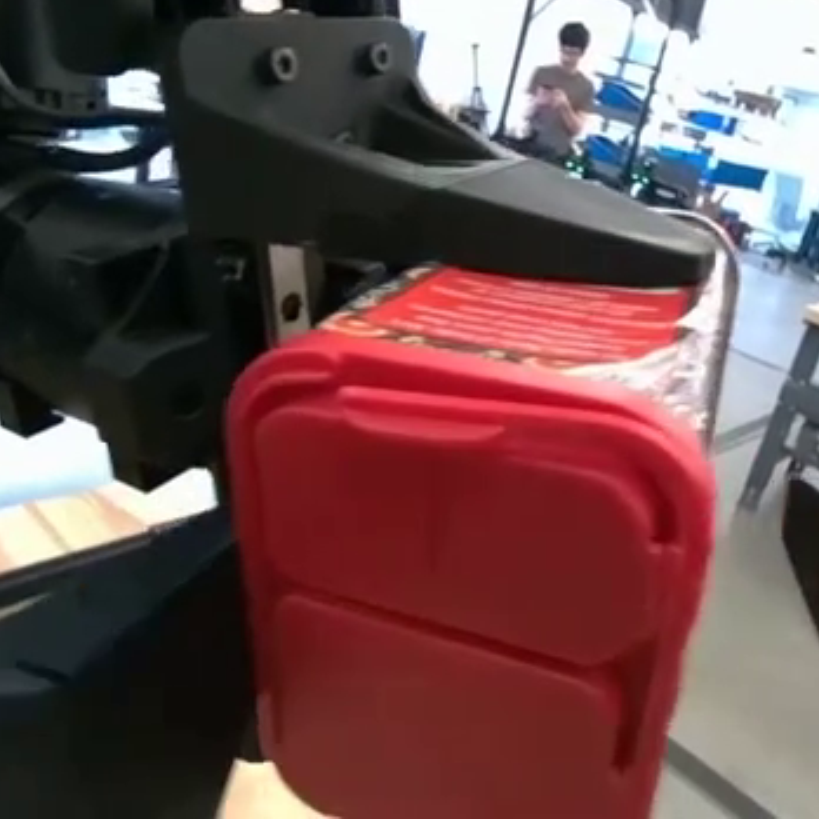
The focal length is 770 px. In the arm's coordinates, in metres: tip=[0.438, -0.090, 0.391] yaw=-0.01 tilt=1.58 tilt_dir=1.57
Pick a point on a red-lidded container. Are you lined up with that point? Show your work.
Red-lidded container: pixel (547, 302)
Spot straight below the gripper: (557, 522)
Offset right in the image: about -0.009 m
Offset up in the image: about -0.003 m
Image right, in the arm's axes = (cos(yaw), sin(yaw)) = (cos(-0.01), sin(-0.01)) = (1.000, -0.010)
Image up, in the arm's axes = (-sin(yaw), cos(yaw)) = (0.010, 1.000)
Move = offset right * image right + offset up * image up = -0.009 * (1.000, -0.010) + (-0.003) * (0.010, 1.000) = (-0.009, -0.003) m
New position = tip + move = (0.438, -0.090) + (-0.009, -0.003) = (0.429, -0.093) m
Length of the move = sqrt((-0.009)^2 + (-0.003)^2) = 0.009 m
Lined up (within 0.02 m)? 0.009 < 0.02, so yes
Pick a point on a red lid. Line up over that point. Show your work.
Red lid: pixel (469, 587)
Spot straight below the gripper: (557, 522)
Offset right in the image: about -0.014 m
Offset up in the image: about -0.033 m
Image right, in the arm's axes = (cos(yaw), sin(yaw)) = (cos(-0.01), sin(-0.01)) = (1.000, -0.010)
Image up, in the arm's axes = (-sin(yaw), cos(yaw)) = (0.010, 1.000)
Move = offset right * image right + offset up * image up = -0.014 * (1.000, -0.010) + (-0.033) * (0.010, 1.000) = (-0.014, -0.033) m
New position = tip + move = (0.438, -0.090) + (-0.014, -0.033) = (0.424, -0.123) m
Length of the move = sqrt((-0.014)^2 + (-0.033)^2) = 0.036 m
Lined up before the move (within 0.02 m)? 0.036 >= 0.02, so no
